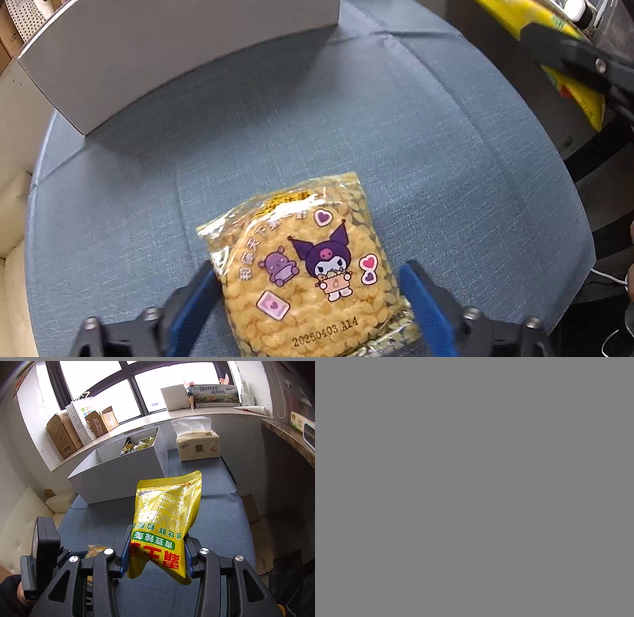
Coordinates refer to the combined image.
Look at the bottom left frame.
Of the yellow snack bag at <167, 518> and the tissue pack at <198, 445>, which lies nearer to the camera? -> yellow snack bag
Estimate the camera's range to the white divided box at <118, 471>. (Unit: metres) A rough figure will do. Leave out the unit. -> 0.27
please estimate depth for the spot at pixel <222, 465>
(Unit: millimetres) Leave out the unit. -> 308
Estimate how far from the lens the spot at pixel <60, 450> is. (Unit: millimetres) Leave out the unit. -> 759
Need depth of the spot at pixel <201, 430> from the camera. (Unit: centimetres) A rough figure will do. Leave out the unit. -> 32
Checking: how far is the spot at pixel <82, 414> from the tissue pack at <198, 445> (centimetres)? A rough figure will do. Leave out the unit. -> 90
